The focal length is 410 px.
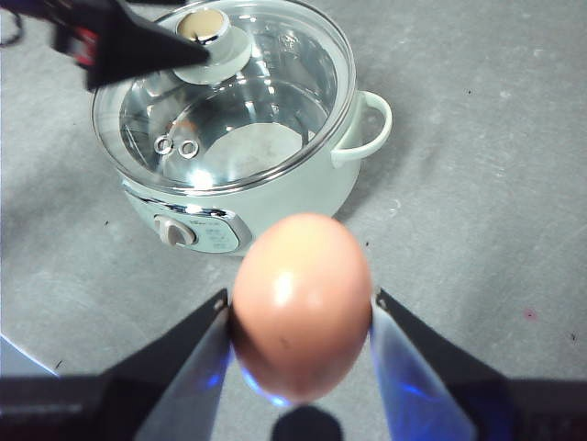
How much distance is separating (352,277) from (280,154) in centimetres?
37.9

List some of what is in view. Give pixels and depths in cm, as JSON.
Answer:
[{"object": "pot", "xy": [304, 193], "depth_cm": 35.3}, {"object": "reddish-brown egg", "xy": [302, 308], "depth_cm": 10.6}]

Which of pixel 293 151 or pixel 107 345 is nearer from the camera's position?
pixel 107 345

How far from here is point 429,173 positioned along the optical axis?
46.3 cm

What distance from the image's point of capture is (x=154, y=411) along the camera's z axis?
0.074 meters

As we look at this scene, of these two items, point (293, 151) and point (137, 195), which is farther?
point (293, 151)

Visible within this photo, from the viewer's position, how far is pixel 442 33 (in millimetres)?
568

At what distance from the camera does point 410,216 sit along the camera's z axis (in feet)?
1.444

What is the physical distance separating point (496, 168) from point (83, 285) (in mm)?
466

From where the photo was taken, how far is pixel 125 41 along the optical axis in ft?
0.983

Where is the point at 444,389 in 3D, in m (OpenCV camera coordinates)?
(0.027, 0.032, 0.079)

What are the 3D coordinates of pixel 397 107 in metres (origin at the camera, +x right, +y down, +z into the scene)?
(0.121, -0.140, 0.516)

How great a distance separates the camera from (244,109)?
499 millimetres

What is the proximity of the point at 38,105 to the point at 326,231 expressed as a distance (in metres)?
0.643

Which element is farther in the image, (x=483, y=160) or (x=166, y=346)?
(x=483, y=160)

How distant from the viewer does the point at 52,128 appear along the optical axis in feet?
1.891

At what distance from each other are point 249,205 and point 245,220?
20 millimetres

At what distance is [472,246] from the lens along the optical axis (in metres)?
0.414
